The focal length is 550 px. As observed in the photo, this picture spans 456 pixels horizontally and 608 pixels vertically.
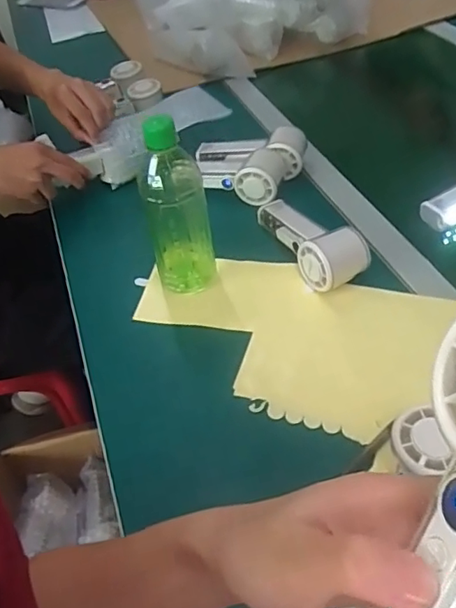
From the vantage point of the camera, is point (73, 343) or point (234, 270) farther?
point (73, 343)

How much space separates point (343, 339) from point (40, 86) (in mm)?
573

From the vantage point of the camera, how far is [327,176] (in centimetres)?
78.4

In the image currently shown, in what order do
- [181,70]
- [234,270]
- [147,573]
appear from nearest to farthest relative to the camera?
1. [147,573]
2. [234,270]
3. [181,70]

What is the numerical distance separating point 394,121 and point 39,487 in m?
0.946

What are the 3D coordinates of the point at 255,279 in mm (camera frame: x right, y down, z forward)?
(33, -30, 643)

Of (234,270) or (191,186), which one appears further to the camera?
(234,270)

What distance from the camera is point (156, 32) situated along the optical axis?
1122 mm

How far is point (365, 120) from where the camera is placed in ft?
3.590

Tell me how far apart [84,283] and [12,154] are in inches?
7.55

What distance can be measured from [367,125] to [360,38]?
17.2cm

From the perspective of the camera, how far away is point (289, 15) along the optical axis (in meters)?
0.974

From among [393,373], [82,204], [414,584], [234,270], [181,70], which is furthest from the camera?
[181,70]

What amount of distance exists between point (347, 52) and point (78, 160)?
0.617 m

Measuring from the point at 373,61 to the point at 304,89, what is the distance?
15.1cm

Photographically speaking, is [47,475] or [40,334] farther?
[47,475]

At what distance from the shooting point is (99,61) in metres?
1.233

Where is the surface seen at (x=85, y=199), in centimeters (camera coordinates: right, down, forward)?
(-19.9, -14.6, 74.5)

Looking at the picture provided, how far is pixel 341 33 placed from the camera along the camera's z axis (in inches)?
40.17

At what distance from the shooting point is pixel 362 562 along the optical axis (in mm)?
179

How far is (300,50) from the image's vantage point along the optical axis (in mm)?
1016

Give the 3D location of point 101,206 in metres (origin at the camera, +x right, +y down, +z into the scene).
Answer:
(-0.175, -0.135, 0.741)

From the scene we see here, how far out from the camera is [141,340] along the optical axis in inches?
23.07
